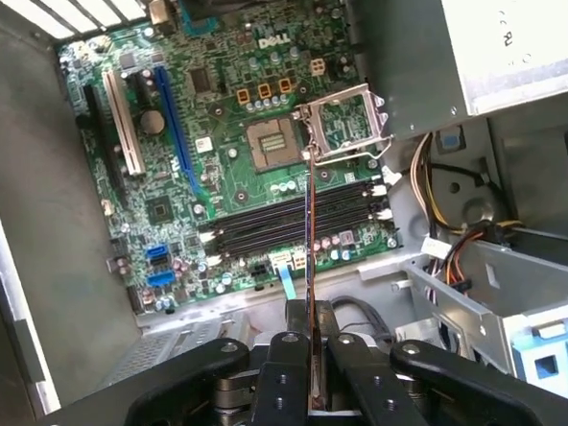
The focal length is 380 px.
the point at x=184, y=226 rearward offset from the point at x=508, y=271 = 7.1 cm.
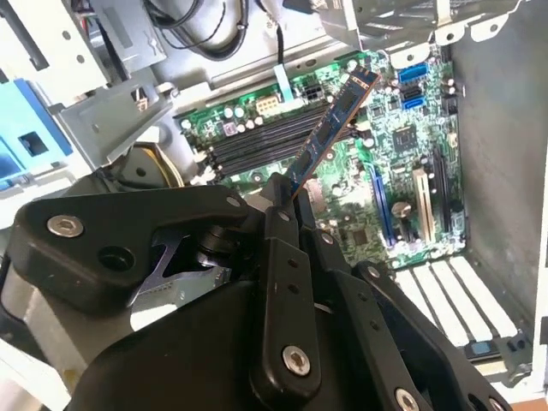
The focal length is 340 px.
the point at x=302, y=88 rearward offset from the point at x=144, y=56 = 5.0 cm.
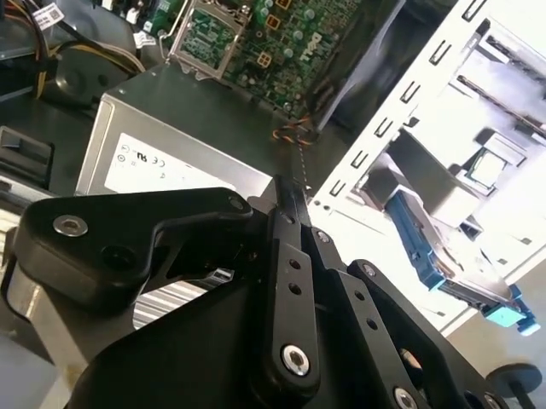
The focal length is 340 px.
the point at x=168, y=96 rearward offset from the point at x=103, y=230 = 16.4 cm.
